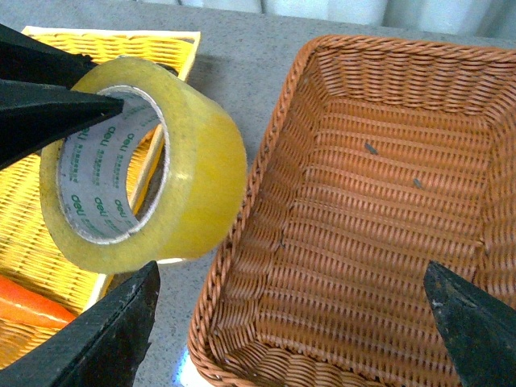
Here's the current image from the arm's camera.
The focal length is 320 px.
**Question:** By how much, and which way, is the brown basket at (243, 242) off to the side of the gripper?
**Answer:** 2 cm left

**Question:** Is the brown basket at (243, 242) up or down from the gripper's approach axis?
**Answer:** Down

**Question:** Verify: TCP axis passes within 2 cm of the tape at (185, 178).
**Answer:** No

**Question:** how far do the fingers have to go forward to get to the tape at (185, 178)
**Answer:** 5 cm

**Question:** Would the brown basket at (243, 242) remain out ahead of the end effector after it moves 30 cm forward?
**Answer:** No

